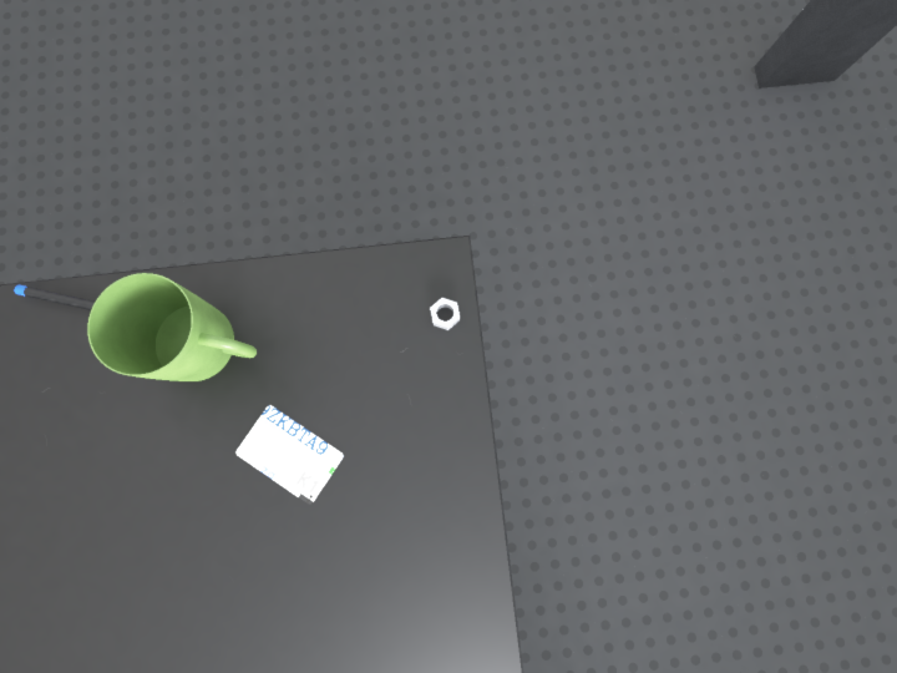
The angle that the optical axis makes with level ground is 81 degrees.
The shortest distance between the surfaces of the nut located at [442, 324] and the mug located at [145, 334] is 16.1 centimetres.
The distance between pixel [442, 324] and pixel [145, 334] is 27.6 centimetres.
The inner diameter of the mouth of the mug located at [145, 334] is 8.0 centimetres.
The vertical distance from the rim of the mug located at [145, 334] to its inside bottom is 9.3 centimetres.
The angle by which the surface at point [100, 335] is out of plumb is 1 degree.
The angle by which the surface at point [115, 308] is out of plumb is 1 degree.
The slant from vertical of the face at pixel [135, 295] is 2 degrees.
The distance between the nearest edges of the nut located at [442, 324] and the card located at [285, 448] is 14.8 centimetres.
